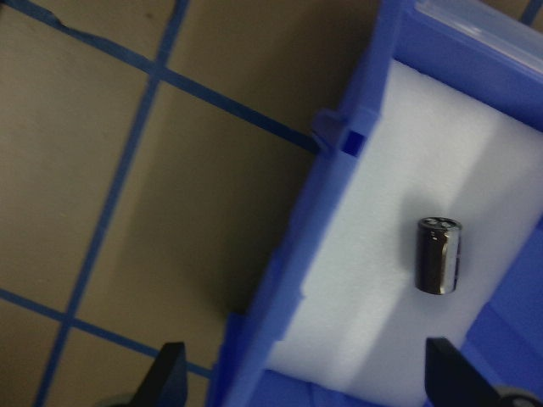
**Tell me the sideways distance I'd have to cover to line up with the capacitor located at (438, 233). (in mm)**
Right by 116 mm

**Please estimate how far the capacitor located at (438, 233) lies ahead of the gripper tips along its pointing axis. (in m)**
Around 0.15 m

